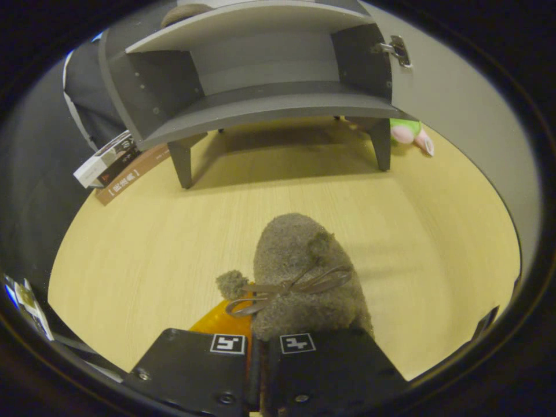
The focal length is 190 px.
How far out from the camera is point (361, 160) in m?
0.317

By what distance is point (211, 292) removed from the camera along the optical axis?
17.8 cm

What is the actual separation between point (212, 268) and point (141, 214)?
220 millimetres

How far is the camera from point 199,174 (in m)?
0.349

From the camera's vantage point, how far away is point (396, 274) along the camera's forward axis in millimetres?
166

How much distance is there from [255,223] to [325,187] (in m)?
0.121

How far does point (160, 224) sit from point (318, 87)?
1.340 feet

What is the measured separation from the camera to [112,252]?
0.746 ft

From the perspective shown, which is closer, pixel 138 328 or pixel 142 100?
pixel 138 328

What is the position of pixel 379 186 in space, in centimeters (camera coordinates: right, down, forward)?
(16.3, -4.1, 26.4)

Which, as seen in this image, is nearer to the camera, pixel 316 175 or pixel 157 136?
pixel 157 136

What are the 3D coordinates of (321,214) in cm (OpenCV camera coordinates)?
(5.7, 0.9, 23.9)

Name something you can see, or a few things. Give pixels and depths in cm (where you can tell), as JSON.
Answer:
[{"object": "wooden table", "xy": [145, 243], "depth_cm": 23.7}, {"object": "grey shoe cabinet", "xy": [255, 107], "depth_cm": 21.1}, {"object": "fuzzy grey-brown shoe", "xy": [297, 260]}, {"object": "brown book", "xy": [133, 176], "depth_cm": 38.3}]

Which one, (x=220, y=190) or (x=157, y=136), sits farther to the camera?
(x=220, y=190)

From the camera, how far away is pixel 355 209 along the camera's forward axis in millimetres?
239

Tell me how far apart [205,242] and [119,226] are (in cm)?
22.8

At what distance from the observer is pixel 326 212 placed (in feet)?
0.790

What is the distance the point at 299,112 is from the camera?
196mm
